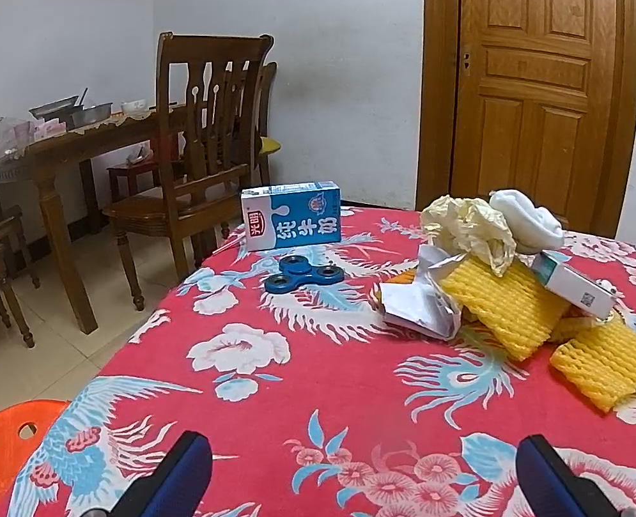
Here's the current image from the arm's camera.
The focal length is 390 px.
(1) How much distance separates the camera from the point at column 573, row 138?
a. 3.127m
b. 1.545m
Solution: b. 1.545m
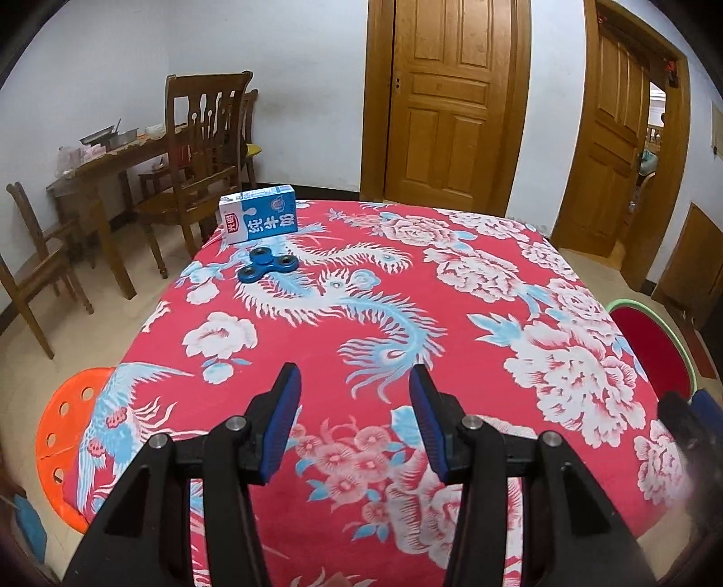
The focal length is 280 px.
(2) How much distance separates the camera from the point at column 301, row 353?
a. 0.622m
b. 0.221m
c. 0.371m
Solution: b. 0.221m
